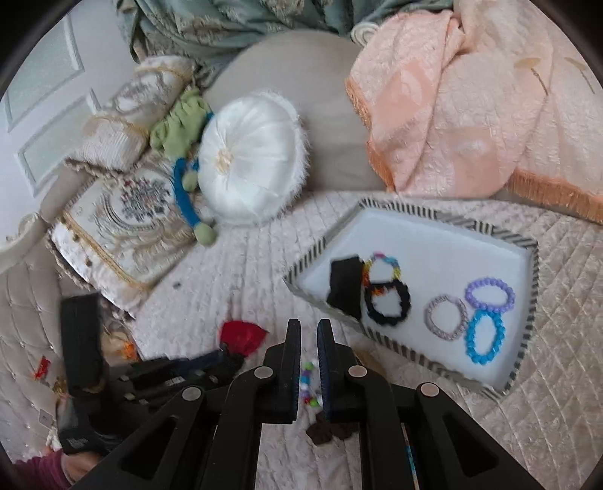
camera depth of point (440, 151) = 36 cm
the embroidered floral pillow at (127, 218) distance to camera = 56 cm
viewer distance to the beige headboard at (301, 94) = 47 cm
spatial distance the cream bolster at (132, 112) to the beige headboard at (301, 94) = 60 cm
